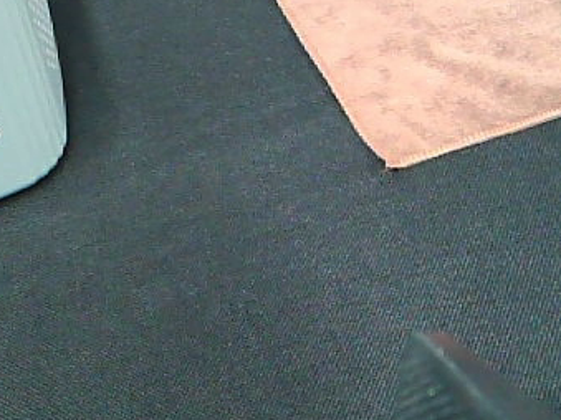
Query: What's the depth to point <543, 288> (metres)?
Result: About 0.414 metres
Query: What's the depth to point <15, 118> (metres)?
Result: About 0.417 metres
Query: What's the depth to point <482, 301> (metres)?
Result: About 0.409 metres
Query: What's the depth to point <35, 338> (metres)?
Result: About 0.404 metres
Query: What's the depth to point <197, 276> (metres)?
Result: About 0.423 metres
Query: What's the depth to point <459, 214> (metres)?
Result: About 0.442 metres
